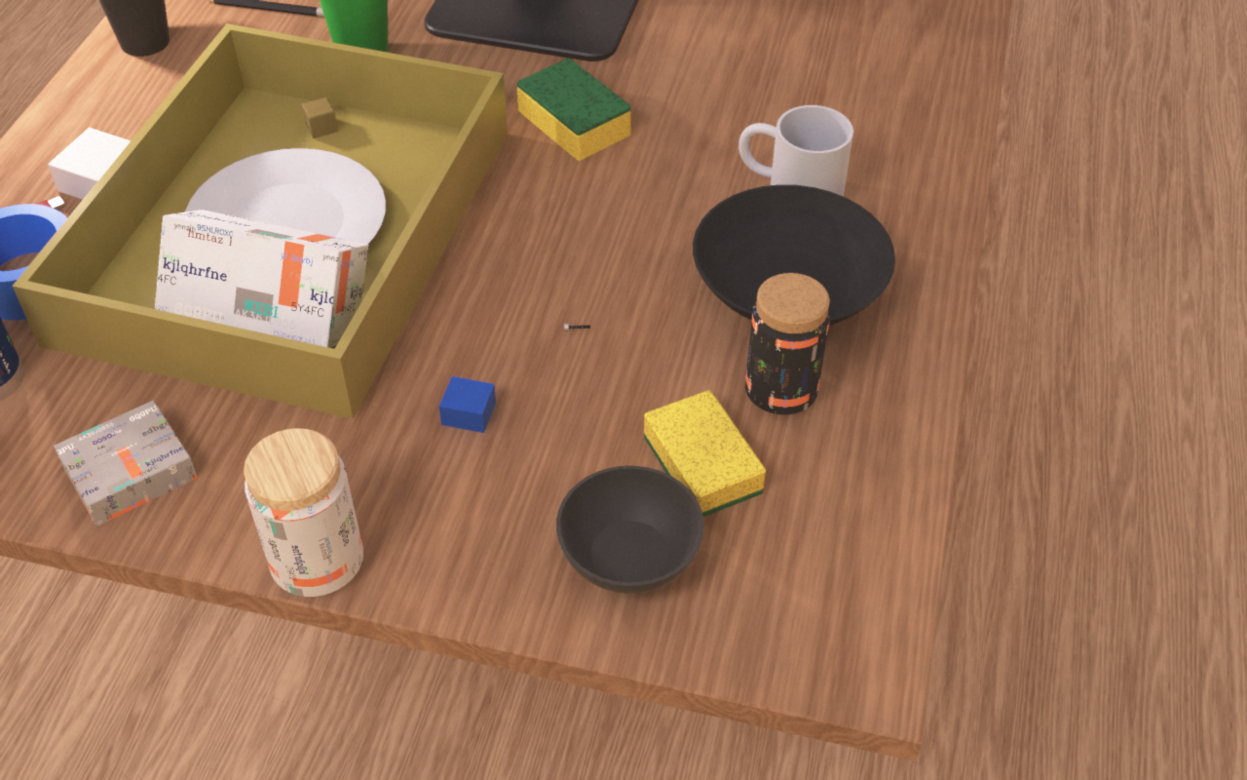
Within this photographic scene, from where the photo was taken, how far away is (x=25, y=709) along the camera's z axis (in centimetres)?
193.3

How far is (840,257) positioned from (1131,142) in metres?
1.656

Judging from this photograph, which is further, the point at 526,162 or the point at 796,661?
the point at 526,162

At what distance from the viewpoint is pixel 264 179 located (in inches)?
55.11

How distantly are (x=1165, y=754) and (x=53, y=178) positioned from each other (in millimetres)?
1537

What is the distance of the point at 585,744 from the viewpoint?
1.903 meters

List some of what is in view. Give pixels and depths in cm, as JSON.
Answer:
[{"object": "jar", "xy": [303, 512], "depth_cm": 101.3}, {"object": "bowl", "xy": [629, 528], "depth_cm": 113.1}]

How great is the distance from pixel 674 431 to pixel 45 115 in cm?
78.5

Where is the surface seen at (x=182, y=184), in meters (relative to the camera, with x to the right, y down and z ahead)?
(-0.434, -0.202, 1.406)

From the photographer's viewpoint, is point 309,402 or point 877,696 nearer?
point 877,696

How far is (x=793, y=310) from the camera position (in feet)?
3.729

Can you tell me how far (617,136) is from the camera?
144.9 centimetres

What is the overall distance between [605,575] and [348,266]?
1.151ft

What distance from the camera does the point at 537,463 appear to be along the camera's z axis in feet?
3.871

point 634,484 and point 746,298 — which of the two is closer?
point 634,484

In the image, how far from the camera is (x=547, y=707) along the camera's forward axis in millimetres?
1939

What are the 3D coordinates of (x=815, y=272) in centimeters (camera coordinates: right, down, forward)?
(17.9, -10.9, 132.7)

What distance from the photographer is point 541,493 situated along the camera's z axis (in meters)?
1.159
